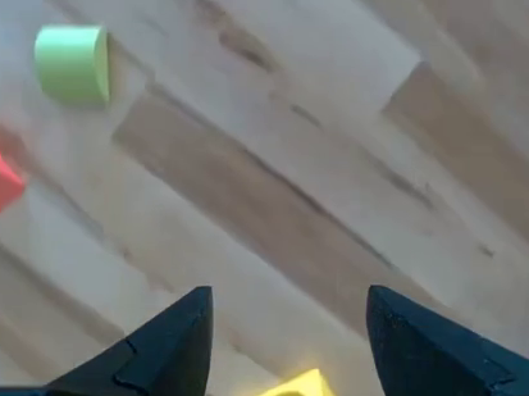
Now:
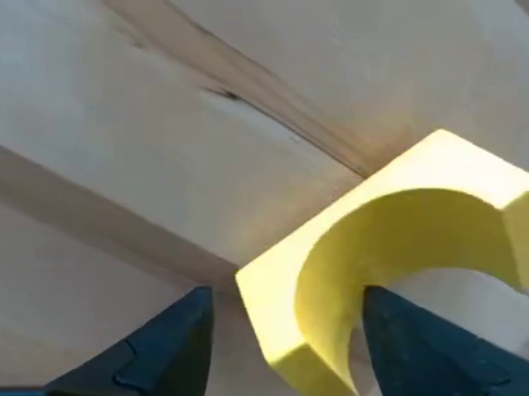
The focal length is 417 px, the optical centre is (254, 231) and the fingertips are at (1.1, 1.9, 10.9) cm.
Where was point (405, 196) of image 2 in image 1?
[293, 394]
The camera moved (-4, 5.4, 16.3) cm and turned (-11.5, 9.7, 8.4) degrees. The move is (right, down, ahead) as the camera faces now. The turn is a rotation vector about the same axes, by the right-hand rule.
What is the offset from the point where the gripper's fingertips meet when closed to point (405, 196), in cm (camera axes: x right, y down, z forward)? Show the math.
Same point in image 1: (293, 394)
Lens distortion: small
Without the rotation = (293, 394) rotated by (11.5, -9.7, -8.4) degrees = (238, 301)
Shift in x = 238 - 405 = -167 px
Pixels from centre = 238 - 254 = -16 px
Depth = (focal length * move right - pixels from centre * move ahead) / shift = (417 * (-4) - (-16) * 16.3) / (-167) = (-1668 - (-260.8)) / (-167) = -1407.2 / (-167) = 8.4 cm
Right of the camera = (x - centre x) * depth / focal length = (405 - 254) * 8.4 / 417 = 3.0 cm
Down from the camera = (y - centre y) * depth / focal length = (196 - 231) * 8.4 / 417 = -0.7 cm
Offset = (right, down, depth) - fingertips = (3.0, -0.7, 8.4) - (1.1, 1.9, 10.9) = (1.9, -2.6, -2.5) cm
Between the fingers? no
